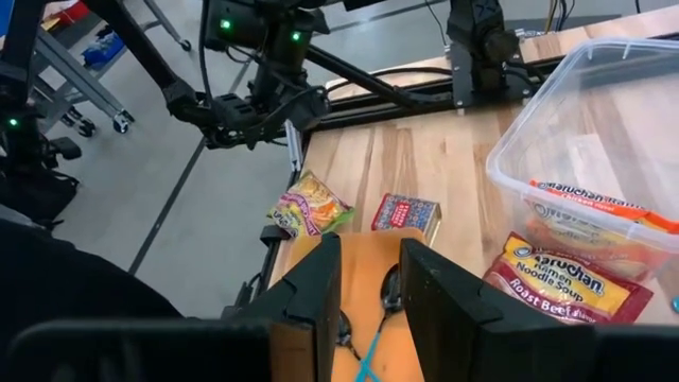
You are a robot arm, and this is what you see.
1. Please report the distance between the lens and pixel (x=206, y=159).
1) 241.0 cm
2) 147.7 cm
1
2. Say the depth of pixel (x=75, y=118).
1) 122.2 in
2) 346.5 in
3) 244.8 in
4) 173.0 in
1
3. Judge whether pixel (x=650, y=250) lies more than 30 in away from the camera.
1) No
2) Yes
1
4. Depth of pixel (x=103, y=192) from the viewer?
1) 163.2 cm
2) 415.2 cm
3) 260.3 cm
3
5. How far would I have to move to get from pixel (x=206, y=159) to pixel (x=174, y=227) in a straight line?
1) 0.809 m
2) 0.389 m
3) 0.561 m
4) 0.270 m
3
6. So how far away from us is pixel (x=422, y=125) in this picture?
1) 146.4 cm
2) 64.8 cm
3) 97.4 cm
2
